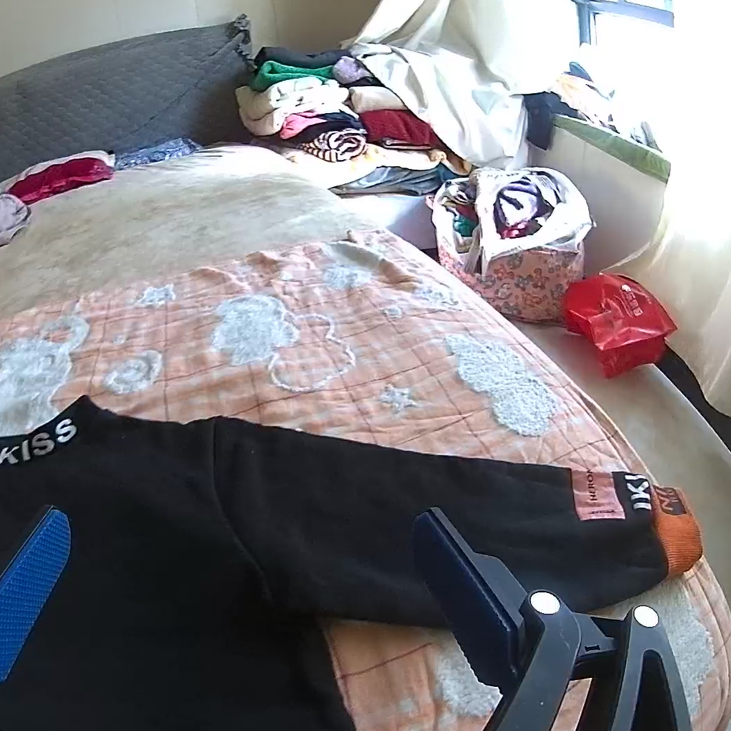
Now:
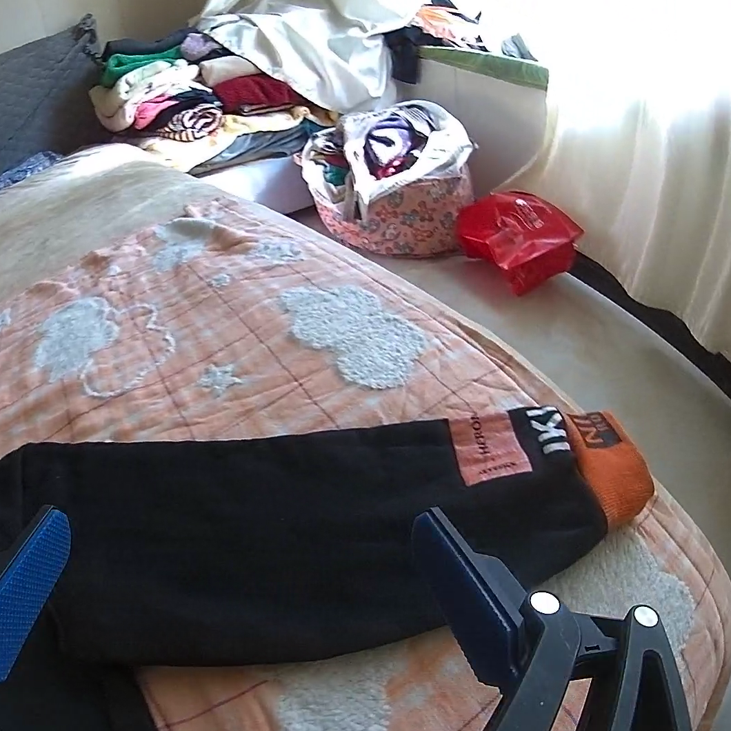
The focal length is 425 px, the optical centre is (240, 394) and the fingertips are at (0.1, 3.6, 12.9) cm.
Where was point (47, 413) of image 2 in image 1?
[231, 392]
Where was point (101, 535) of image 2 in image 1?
[295, 508]
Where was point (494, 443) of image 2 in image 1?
[600, 494]
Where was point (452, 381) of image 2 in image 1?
[574, 440]
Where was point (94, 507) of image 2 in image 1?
[287, 484]
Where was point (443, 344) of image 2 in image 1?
[569, 409]
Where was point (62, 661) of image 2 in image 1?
[267, 610]
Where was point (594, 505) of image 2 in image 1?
[661, 554]
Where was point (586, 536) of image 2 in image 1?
[652, 575]
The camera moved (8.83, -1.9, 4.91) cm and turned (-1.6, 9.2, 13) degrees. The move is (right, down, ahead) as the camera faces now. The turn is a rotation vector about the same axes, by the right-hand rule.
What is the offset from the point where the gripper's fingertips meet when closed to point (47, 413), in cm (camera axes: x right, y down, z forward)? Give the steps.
In image 1: (231, 392)
Lens distortion: too large to triangulate
Estimated depth ≈ 31.5 cm
Right of the camera ≈ -15.5 cm
Down from the camera ≈ 1.5 cm
Offset = (right, down, depth) − fingertips = (-15.5, 1.5, 31.5) − (0.1, 3.6, 12.9) = (-15.6, -2.1, 18.6) cm
Between the fingers? no
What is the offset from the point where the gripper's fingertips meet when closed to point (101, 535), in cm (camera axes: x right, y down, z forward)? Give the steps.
In image 1: (295, 508)
Lens distortion: too large to triangulate
Estimated depth ≈ 21.8 cm
Right of the camera ≈ -7.8 cm
Down from the camera ≈ 7.9 cm
Offset = (right, down, depth) − fingertips = (-7.8, 7.9, 21.8) − (0.1, 3.6, 12.9) = (-7.9, 4.3, 8.9) cm
Between the fingers? no
